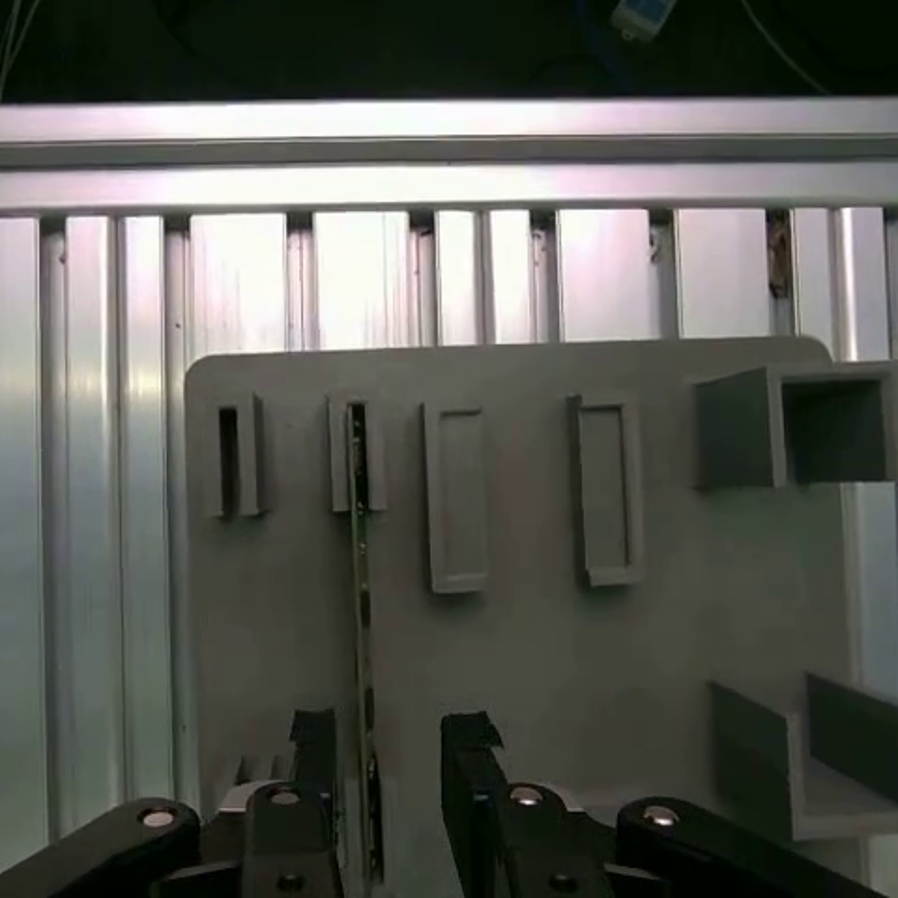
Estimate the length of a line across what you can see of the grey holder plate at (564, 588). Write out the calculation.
Real size ≈ 20.7 cm
Edge pixels: (192, 630), (846, 608)
Size in pixels = √((846 - 192)² + (630 - 608)²) = 654 px
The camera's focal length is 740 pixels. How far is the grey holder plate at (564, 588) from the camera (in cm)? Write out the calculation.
Depth = focal length × real size / size in pixels = 740 × 20.7 / 654 = 23.4 cm
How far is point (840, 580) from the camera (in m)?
0.234
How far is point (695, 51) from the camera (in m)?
1.090
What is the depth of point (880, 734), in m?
0.203
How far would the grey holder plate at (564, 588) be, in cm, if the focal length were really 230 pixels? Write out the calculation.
Depth = focal length × real size / size in pixels = 230 × 20.7 / 654 = 7.3 cm
